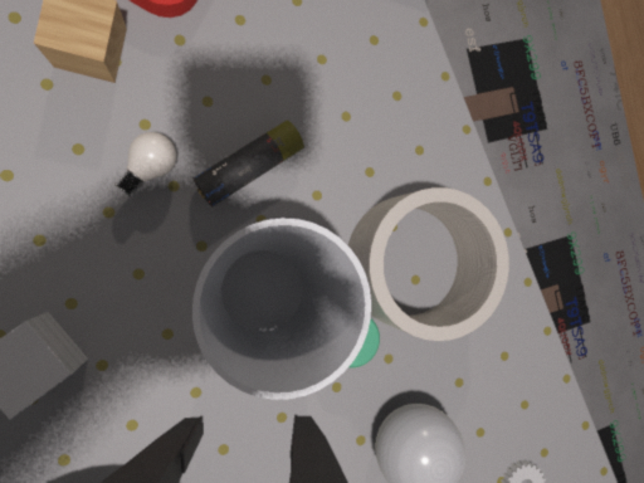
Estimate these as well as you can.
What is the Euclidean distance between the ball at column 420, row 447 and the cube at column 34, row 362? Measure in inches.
About 8.5 inches.

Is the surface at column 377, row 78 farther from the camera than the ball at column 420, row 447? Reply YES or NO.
YES.

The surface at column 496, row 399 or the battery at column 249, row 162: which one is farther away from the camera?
The surface at column 496, row 399.

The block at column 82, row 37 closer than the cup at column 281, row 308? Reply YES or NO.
YES.

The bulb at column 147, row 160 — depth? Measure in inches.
About 10.5 inches.

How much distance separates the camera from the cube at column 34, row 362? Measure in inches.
About 9.5 inches.

